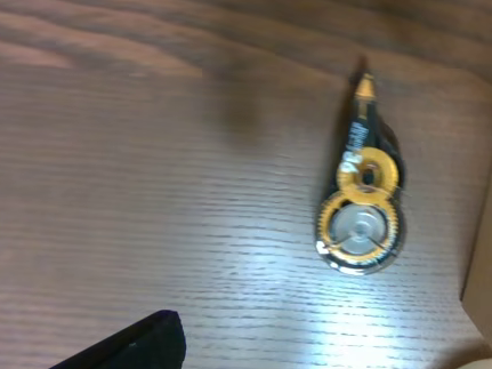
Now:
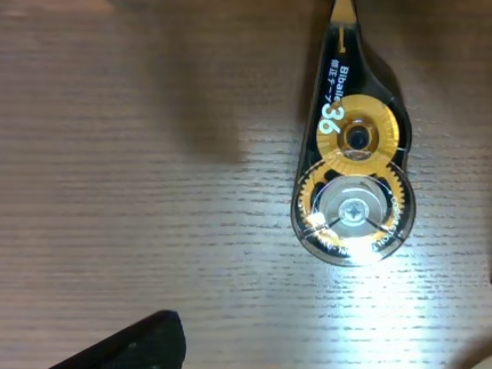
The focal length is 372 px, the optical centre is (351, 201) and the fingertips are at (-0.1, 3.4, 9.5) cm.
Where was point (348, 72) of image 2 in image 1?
[367, 132]
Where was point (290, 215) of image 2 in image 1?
[311, 232]
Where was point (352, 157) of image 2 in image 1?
[362, 190]
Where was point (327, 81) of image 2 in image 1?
[349, 136]
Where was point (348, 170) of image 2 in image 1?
[359, 200]
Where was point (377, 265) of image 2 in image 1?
[372, 279]
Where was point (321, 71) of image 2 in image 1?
[345, 128]
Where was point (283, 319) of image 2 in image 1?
[291, 322]
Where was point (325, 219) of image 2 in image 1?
[339, 236]
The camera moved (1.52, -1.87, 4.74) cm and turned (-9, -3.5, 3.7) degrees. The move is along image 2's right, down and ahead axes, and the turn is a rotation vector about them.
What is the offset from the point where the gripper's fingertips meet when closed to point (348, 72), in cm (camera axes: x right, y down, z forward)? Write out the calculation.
In image 1: (367, 132)
Lens distortion: small
Corrected for the turn = (367, 132) rotated by (9, 3.5, -3.7) degrees = (384, 67)
Shift in x = 384 - 348 = 36 px
Pixels from centre = 384 - 351 = 33 px
Depth = (focal length * move right - pixels from centre * move ahead) / shift = (372 * 1.52 - 33 * 4.74) / 36 = (565.44 - 156.42) / 36 = 409.02 / 36 = 11.4 cm
Right of the camera = (x - centre x) * depth / focal length = (348 - 351) * 11.4 / 372 = -0.1 cm
Down from the camera = (y - centre y) * depth / focal length = (72 - 201) * 11.4 / 372 = -4.0 cm
Offset = (right, down, depth) - fingertips = (-0.1, -4.0, 11.4) - (-0.1, 3.4, 9.5) = (0.0, -7.4, 1.9) cm
Would closing now pinch that exact spot? no
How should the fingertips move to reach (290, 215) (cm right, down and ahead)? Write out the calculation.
In image 1: (311, 232)
Lens distortion: small
Corrected for the turn = (311, 232) rotated by (9, 3.5, -3.7) degrees = (334, 175)
Shift in x = 334 - 290 = 44 px
Pixels from centre = 334 - 351 = -17 px
Depth = (focal length * move right - pixels from centre * move ahead) / shift = (372 * 1.52 - (-17) * 4.74) / 44 = (565.44 - (-80.58)) / 44 = 646.02 / 44 = 14.7 cm
Right of the camera = (x - centre x) * depth / focal length = (290 - 351) * 14.7 / 372 = -2.4 cm
Down from the camera = (y - centre y) * depth / focal length = (215 - 201) * 14.7 / 372 = 0.6 cm
Offset = (right, down, depth) - fingertips = (-2.4, 0.6, 14.7) - (-0.1, 3.4, 9.5) = (-2.3, -2.8, 5.2) cm
Would closing now pinch that exact spot? no
